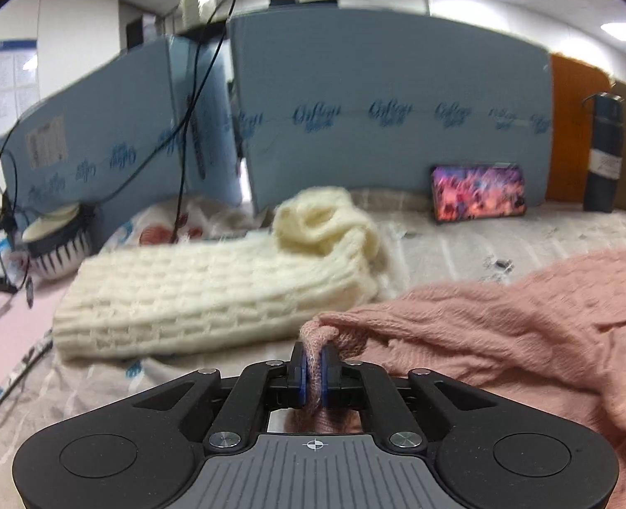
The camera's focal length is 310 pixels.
Of point [515, 79] and point [348, 378], which has the smaller depth?

point [348, 378]

Which is at a greater distance from the camera, point [294, 182] or point [566, 329]?

point [294, 182]

Please give distance of point [566, 329] from point [515, 79]. [centimeters] No need to be exact.

roughly 38 centimetres

What depth would a depth sensor at the camera report for point [192, 126]? [centimeters] No need to be exact.

roughly 35 centimetres

how far away is point [86, 373] from the camera in this shot
[centimeters] No need to be exact.

roughly 16 centimetres

Measure the straight-line distance from point [86, 373] to point [348, 378]. [centimeters] No need to be exact.

roughly 18 centimetres

